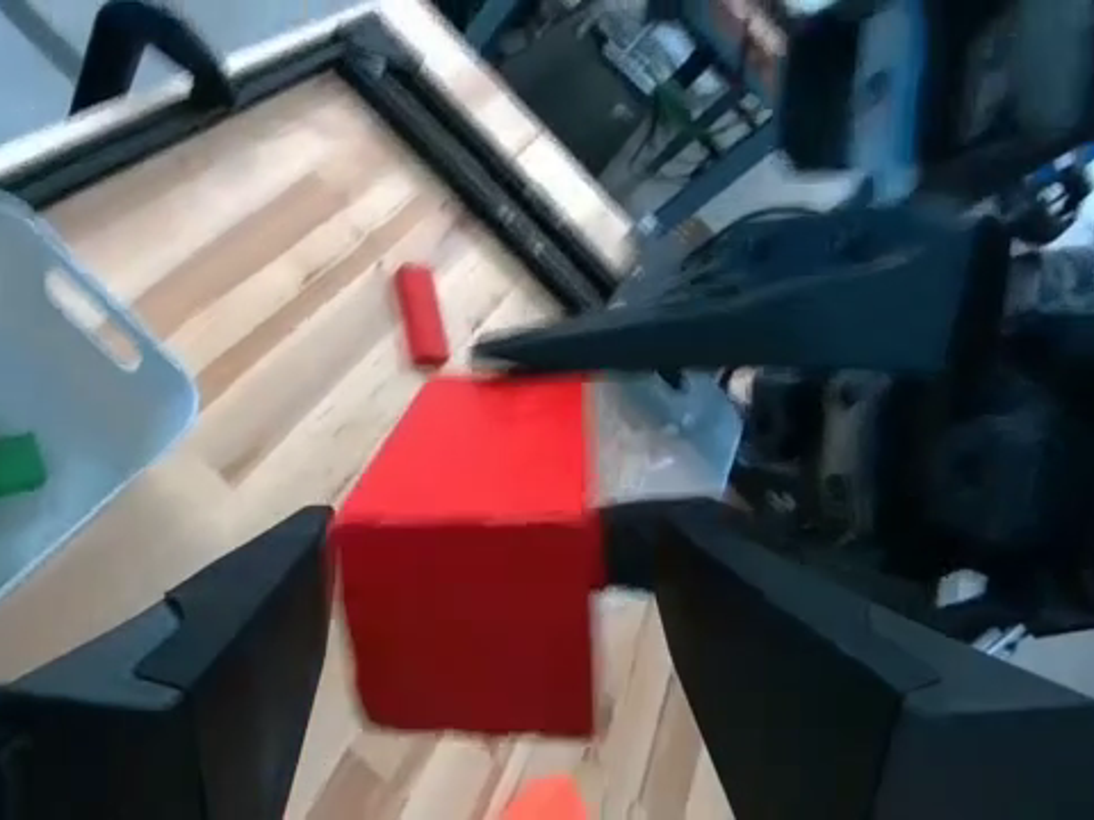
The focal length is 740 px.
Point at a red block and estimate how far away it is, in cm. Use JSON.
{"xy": [468, 536], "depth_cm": 8.1}
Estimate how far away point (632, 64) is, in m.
2.374
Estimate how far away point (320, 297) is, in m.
0.495
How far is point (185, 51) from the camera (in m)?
0.470
